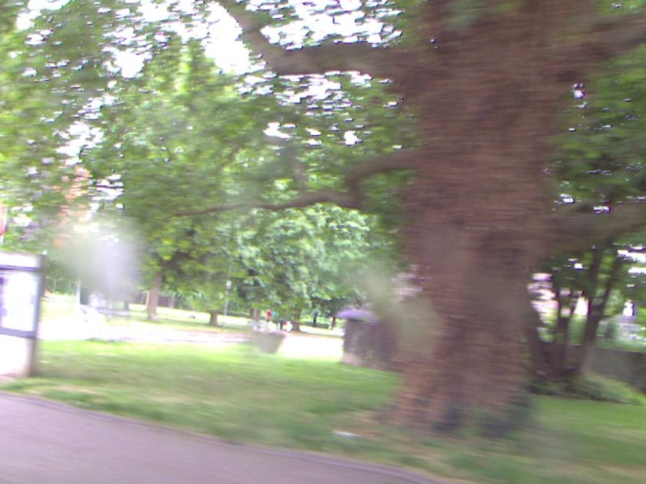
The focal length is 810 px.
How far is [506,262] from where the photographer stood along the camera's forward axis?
911cm

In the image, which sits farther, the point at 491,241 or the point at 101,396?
the point at 101,396

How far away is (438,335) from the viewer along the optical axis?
8.93 meters

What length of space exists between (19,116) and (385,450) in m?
8.09

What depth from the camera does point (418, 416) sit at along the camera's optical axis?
9.45 meters

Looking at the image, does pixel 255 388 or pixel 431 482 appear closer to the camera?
pixel 431 482

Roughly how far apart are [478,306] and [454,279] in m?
1.02

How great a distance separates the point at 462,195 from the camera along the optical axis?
7.81 meters

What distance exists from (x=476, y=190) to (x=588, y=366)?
15.6 meters

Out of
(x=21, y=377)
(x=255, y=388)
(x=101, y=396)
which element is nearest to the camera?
(x=101, y=396)

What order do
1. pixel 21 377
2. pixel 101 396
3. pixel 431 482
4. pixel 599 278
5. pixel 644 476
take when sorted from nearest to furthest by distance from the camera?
pixel 431 482
pixel 644 476
pixel 101 396
pixel 21 377
pixel 599 278

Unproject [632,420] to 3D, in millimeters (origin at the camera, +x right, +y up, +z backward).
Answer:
(6175, -3450, -16259)

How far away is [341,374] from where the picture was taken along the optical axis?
847 inches

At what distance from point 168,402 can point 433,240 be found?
4.13 metres

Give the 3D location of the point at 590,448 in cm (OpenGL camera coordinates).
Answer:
(304, -227, -920)

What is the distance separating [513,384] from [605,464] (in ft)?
4.43

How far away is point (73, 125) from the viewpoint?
905cm

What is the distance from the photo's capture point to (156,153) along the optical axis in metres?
20.9

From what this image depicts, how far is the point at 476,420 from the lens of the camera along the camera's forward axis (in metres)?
9.20

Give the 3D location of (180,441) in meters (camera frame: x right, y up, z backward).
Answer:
(-1.53, -2.06, -8.52)

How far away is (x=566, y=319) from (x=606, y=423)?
322 inches

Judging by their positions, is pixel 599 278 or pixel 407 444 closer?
pixel 407 444

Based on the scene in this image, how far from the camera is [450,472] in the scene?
7.65 meters
